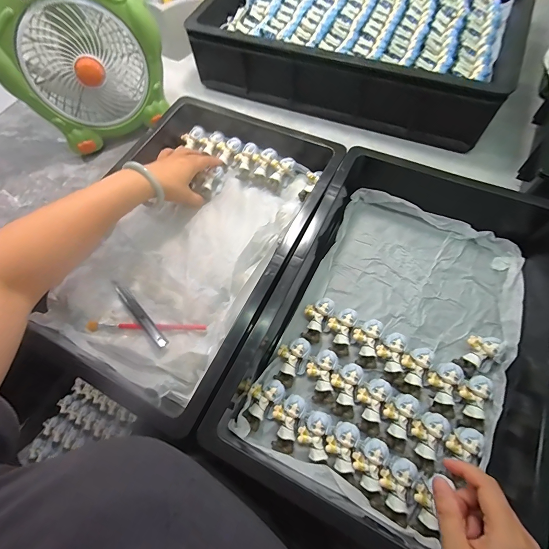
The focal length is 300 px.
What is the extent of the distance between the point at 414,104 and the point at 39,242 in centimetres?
60.4

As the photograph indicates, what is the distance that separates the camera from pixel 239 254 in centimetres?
42.7

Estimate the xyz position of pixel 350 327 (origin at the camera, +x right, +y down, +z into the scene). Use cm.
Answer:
(10.1, 7.0, 40.7)

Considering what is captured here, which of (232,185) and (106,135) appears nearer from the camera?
(232,185)

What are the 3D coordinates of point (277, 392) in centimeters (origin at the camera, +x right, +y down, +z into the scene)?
(0.4, 14.4, 37.2)

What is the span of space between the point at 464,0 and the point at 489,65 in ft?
0.600

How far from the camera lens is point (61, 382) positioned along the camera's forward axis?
3.021ft

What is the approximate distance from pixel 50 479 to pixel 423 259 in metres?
0.485

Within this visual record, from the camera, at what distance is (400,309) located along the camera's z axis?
17.08 inches

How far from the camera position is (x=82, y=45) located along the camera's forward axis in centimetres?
50.9

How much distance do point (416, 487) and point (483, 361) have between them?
0.177m

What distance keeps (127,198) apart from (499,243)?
1.729ft

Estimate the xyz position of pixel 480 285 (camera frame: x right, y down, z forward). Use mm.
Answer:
(298, 16, 441)

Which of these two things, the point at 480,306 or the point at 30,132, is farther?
the point at 30,132

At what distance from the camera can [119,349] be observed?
39.4 centimetres

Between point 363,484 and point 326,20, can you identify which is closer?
point 363,484

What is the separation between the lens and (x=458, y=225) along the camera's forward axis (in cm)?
47.4

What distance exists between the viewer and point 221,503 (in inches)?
10.12

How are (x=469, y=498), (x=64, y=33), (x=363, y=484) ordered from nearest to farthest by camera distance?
1. (x=469, y=498)
2. (x=363, y=484)
3. (x=64, y=33)

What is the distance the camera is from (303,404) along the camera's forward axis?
364mm

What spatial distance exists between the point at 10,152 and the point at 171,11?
454mm

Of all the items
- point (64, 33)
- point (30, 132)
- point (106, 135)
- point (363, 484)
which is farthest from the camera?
point (30, 132)

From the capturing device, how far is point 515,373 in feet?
1.191
